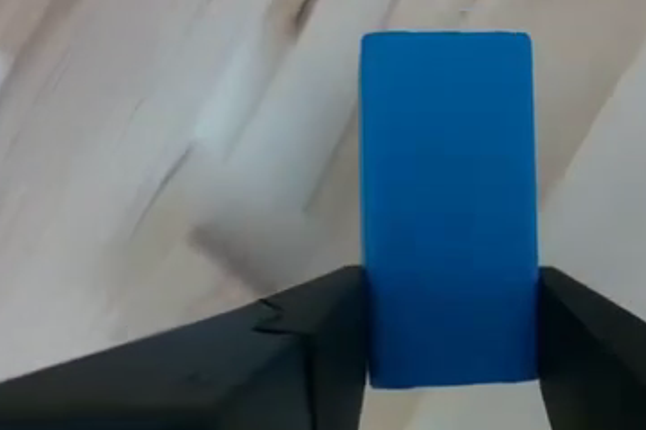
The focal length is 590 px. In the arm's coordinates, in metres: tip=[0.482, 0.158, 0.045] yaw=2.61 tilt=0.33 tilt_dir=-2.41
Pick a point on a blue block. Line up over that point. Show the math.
Blue block: at (447, 200)
Going straight down, the gripper lands at: (446, 298)
Offset right in the image: about -0.001 m
Offset up in the image: about 0.019 m
Image right, in the arm's axes = (cos(yaw), sin(yaw)) = (cos(2.61), sin(2.61)) = (-0.862, 0.507)
Image up, in the arm's axes = (-sin(yaw), cos(yaw)) = (-0.507, -0.862)
Move = offset right * image right + offset up * image up = -0.001 * (-0.862, 0.507) + 0.019 * (-0.507, -0.862) = (-0.009, -0.017) m
Goal = tip + move = (0.482, 0.158) + (-0.009, -0.017) = (0.473, 0.141) m
Distance to move = sqrt((-0.009)^2 + (-0.017)^2) = 0.019 m
Lined up before moving (within 0.02 m)? 0.019 < 0.02, so yes
